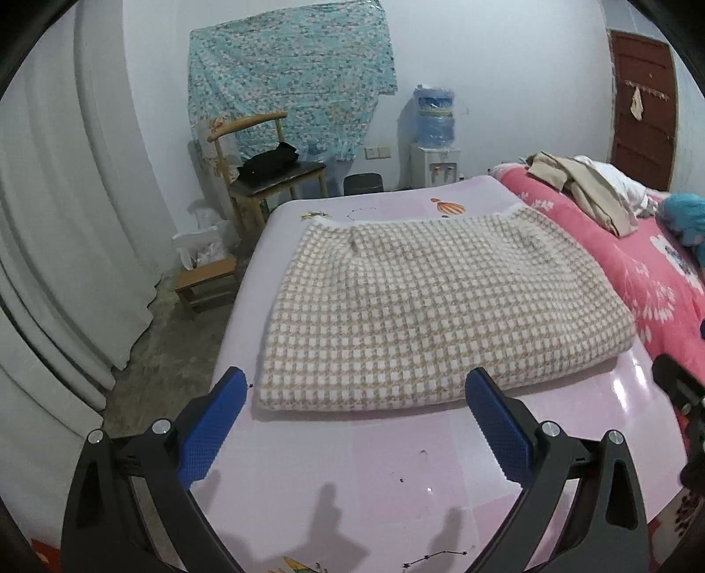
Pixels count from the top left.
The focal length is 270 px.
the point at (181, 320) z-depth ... 105.9 centimetres
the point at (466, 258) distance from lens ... 33.1 centimetres
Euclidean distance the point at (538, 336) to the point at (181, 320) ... 127.8 centimetres
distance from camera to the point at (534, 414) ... 20.8 centimetres
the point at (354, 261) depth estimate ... 35.7 centimetres
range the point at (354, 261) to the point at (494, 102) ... 182.8 centimetres
